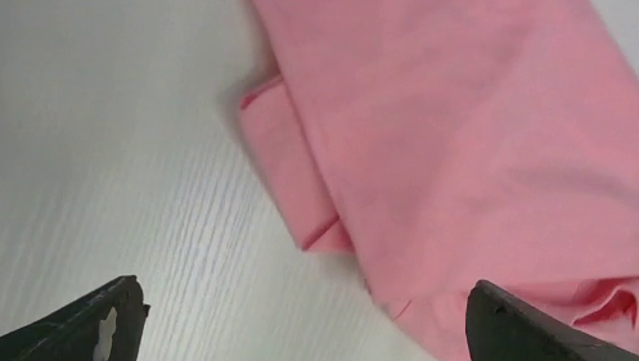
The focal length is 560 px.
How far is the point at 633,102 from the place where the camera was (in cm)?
41.6

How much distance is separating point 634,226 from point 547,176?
103mm

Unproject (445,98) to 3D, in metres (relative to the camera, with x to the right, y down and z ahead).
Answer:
(0.068, -0.044, 0.309)

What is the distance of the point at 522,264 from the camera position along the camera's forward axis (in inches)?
13.95

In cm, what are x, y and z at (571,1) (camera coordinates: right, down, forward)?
(15.8, -11.2, 36.2)

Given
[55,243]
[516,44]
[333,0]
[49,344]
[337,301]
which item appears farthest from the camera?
[516,44]

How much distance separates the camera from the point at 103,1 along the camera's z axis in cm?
21.2

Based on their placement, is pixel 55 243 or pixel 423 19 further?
pixel 423 19

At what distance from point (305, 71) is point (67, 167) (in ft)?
0.372

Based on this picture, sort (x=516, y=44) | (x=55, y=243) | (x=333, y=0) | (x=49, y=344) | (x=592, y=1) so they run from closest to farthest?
(x=49, y=344), (x=55, y=243), (x=333, y=0), (x=516, y=44), (x=592, y=1)

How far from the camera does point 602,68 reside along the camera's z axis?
1.276 feet

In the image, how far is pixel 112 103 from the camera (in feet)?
0.712

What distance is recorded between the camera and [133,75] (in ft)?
0.723

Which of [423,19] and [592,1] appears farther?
[592,1]

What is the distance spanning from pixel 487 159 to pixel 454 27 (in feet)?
0.254

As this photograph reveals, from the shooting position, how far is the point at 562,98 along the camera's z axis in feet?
1.211

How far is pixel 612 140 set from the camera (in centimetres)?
40.7

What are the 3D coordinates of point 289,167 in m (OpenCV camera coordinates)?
(-0.014, -0.006, 0.265)

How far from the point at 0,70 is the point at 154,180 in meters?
0.069

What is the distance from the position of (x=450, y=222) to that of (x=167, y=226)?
6.32 inches

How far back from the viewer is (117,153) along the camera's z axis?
221 mm

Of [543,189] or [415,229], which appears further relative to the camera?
[543,189]

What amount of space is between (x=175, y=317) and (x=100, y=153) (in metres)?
0.080
